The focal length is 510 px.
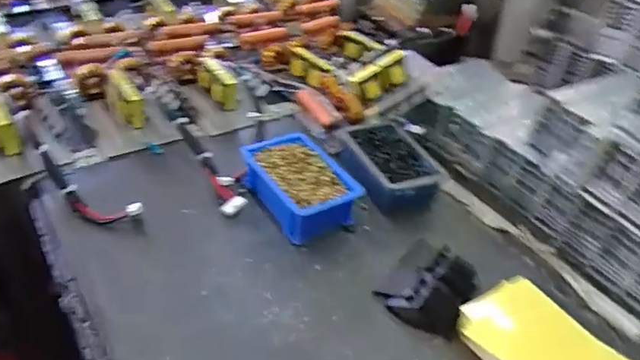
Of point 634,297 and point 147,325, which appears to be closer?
point 147,325

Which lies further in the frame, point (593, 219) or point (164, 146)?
point (164, 146)

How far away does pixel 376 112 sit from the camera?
2.598 ft

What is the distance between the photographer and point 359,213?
669 mm

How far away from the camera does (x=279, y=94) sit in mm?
877

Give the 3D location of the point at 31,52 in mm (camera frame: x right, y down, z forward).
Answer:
(-480, -213, 855)

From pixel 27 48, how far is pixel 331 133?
53.4 centimetres

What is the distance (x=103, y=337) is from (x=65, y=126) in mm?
373

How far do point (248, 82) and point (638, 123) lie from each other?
54.4cm

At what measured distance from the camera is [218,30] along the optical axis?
0.985m

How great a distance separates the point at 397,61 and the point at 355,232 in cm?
29.5

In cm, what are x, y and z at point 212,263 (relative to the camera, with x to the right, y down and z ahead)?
(-12.1, 9.4, 57.7)

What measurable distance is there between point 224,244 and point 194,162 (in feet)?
0.473

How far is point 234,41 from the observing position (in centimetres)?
97.5

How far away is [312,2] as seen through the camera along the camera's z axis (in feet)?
3.541

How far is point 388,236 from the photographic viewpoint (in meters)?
0.643

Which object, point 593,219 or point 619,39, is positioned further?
point 619,39

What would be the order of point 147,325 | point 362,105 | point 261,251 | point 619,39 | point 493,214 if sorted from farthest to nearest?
point 619,39
point 362,105
point 493,214
point 261,251
point 147,325

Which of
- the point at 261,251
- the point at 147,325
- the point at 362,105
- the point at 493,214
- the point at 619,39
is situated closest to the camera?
the point at 147,325

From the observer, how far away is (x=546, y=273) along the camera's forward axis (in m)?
0.627

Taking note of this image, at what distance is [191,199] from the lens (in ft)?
2.121

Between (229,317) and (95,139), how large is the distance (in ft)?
1.151

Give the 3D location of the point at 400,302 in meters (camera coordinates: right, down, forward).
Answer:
(0.086, 0.132, 0.554)
